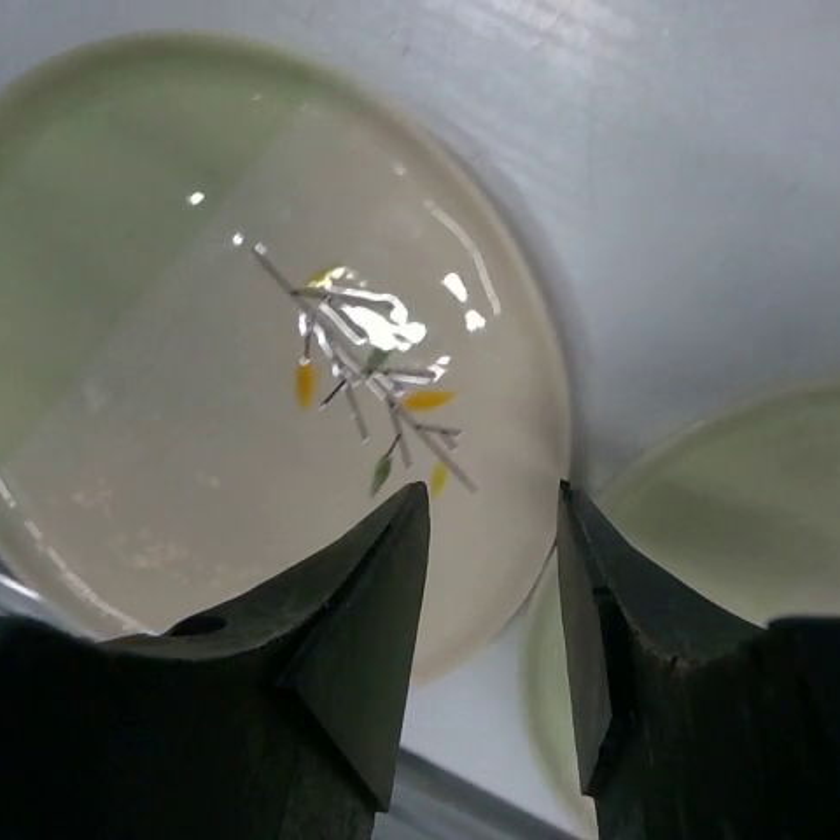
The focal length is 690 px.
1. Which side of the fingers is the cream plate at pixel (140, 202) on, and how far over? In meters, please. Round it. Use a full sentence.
The off-center distance of the cream plate at pixel (140, 202) from the gripper centerline is 0.10 m left.
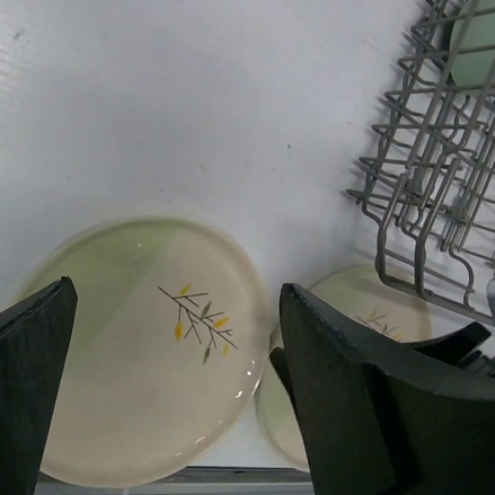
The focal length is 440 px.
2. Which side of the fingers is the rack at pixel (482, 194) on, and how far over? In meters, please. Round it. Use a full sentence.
The off-center distance of the rack at pixel (482, 194) from the gripper centerline is 0.31 m right.
